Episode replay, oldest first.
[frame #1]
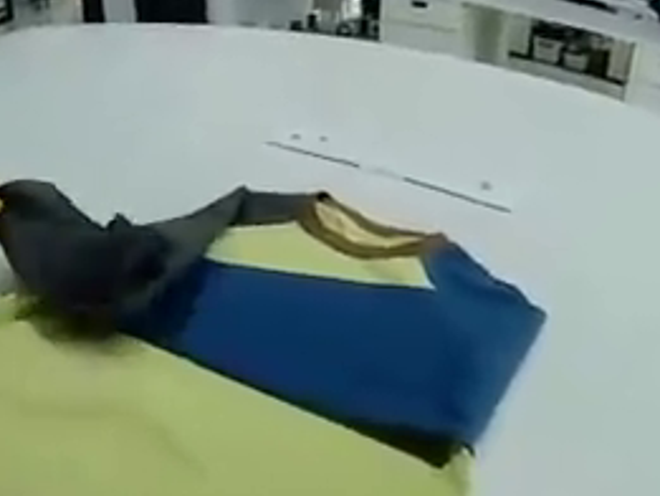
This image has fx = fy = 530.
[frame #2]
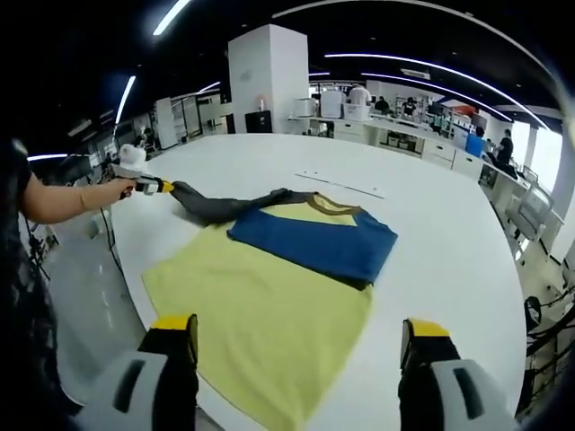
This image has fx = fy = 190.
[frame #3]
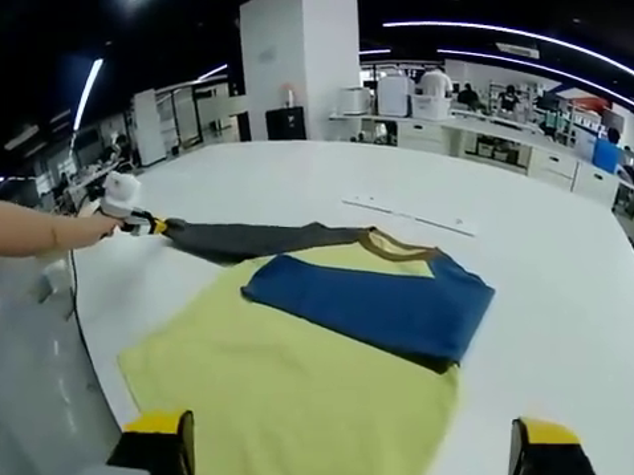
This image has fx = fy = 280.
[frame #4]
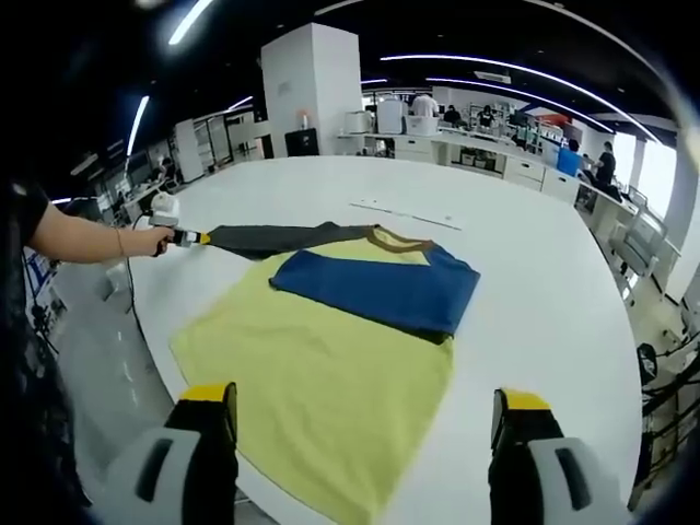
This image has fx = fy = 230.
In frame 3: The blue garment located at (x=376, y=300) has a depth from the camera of 13.0 in.
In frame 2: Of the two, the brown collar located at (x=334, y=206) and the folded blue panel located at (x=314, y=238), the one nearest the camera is the folded blue panel.
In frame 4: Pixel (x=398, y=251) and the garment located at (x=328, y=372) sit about 9.8 in from each other.
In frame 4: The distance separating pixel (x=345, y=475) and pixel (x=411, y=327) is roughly 7.4 in.
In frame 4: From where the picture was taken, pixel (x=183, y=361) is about 9.7 in away.
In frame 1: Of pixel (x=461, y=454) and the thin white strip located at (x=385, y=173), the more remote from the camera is the thin white strip located at (x=385, y=173).
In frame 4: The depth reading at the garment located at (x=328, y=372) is 9.5 in.
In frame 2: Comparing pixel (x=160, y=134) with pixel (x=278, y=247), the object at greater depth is pixel (x=160, y=134).
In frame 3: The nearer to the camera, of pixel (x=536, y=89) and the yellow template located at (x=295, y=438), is the yellow template located at (x=295, y=438).
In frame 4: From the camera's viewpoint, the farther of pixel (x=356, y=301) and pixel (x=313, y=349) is pixel (x=356, y=301).
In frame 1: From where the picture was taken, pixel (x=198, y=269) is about 15.8 in away.
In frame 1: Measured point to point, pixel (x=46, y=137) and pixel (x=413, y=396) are 24.3 in apart.
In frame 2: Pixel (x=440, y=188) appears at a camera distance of 21.4 in.
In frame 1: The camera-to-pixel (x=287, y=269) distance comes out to 16.0 in.
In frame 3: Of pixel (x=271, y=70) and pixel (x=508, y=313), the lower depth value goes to pixel (x=508, y=313).
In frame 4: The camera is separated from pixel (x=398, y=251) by 16.1 in.
